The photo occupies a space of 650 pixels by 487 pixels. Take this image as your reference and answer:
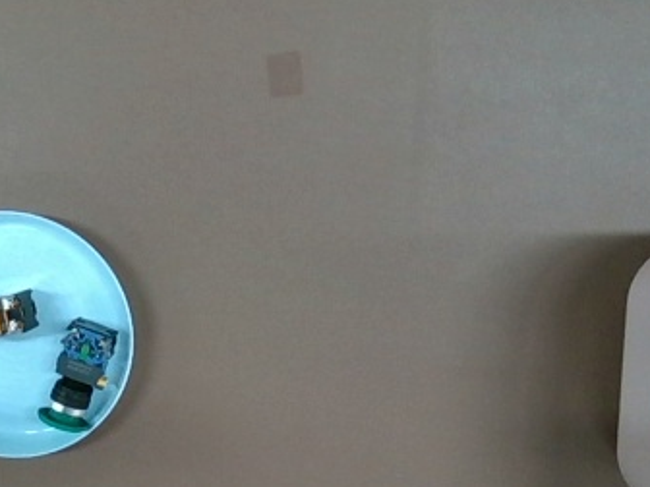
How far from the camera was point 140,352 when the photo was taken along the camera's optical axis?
0.545 metres

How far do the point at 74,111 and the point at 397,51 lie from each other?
0.764ft

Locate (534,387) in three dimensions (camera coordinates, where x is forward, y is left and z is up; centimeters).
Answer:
(56.8, -15.2, -10.7)

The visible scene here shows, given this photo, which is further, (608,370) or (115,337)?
(608,370)

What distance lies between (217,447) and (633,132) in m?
0.372

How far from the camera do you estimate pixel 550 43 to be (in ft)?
1.819

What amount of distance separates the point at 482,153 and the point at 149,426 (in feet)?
1.029

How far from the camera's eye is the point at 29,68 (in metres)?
0.528

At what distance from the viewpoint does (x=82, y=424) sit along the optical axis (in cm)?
52.3

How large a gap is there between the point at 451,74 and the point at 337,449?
0.283 meters

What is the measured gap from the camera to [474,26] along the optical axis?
55.0cm

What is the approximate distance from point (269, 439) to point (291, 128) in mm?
230

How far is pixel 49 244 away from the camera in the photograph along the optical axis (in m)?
0.532

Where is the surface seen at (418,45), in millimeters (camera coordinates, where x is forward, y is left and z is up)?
(548, -63, 137)

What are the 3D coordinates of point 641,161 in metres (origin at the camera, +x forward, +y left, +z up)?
(0.564, -0.217, 0.056)

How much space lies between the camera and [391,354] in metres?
0.559

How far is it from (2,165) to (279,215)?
207 mm

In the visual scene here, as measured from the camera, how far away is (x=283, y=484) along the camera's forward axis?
559mm

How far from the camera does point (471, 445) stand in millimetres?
568

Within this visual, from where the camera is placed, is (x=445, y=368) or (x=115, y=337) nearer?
(x=115, y=337)
